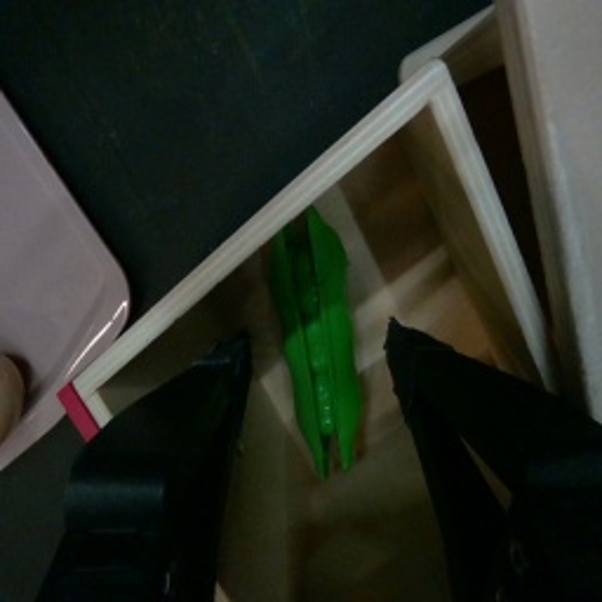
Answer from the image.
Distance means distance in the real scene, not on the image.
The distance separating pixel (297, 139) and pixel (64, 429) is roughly 6.6 in.
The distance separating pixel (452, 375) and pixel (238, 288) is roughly 4.0 in.
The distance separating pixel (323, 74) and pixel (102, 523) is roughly 5.5 in.
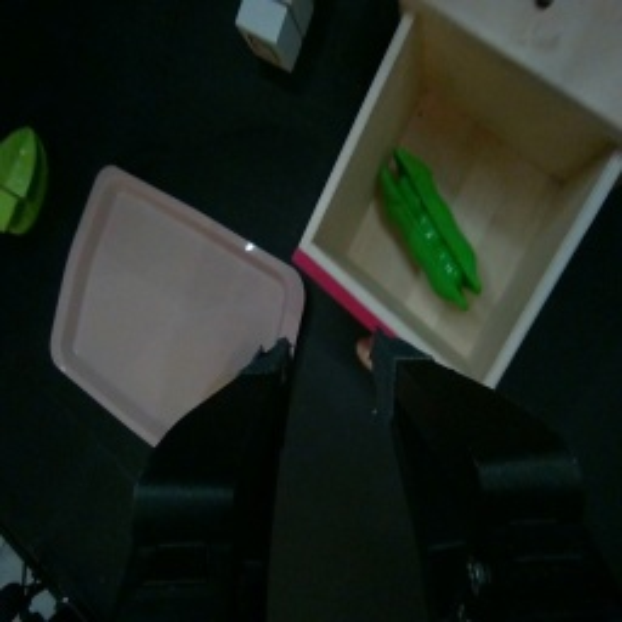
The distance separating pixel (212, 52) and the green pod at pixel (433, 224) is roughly 9.6 in.
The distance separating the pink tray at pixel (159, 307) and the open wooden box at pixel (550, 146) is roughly 12.6 in.
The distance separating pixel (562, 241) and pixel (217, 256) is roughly 10.0 in.
